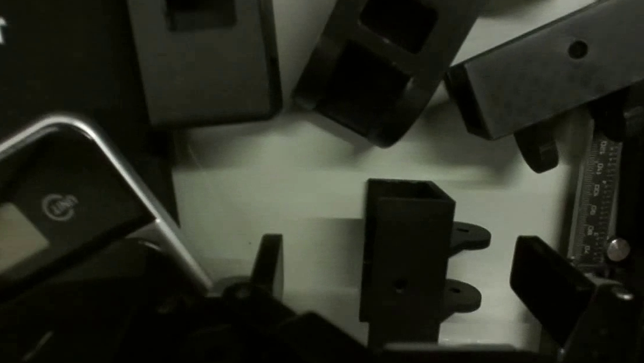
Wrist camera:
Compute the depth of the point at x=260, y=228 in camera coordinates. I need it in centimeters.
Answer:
21.1 centimeters.
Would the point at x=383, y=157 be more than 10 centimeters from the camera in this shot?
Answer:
Yes.
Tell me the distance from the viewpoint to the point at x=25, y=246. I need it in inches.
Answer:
6.5 inches.
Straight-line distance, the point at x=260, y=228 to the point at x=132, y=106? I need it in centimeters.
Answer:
8.0 centimeters.
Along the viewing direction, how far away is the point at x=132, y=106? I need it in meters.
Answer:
0.169 meters.
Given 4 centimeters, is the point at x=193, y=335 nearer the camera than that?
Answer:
No.
